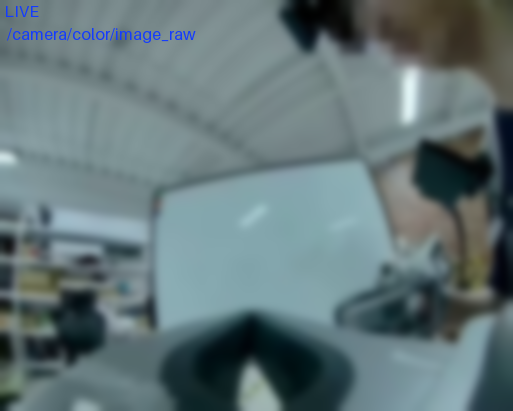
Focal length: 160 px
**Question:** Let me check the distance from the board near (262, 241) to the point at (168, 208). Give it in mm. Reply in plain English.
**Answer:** That's roughly 492 mm.

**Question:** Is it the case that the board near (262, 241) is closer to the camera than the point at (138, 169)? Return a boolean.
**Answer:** true

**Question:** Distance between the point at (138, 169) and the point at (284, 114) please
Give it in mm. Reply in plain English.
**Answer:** roughly 2100 mm

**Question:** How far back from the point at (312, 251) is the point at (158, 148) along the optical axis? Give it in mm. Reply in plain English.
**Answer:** 1178 mm farther.

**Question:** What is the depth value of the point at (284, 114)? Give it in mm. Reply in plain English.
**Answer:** Estimated at 1701 mm.

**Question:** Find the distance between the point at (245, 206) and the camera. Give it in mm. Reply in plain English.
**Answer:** It's 695 mm away.

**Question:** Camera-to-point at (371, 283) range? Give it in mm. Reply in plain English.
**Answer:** It's 523 mm away.

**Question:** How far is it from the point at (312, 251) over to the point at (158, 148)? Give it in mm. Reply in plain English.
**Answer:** It's about 2074 mm.

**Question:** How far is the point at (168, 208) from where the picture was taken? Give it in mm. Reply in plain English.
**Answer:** About 730 mm from the camera.

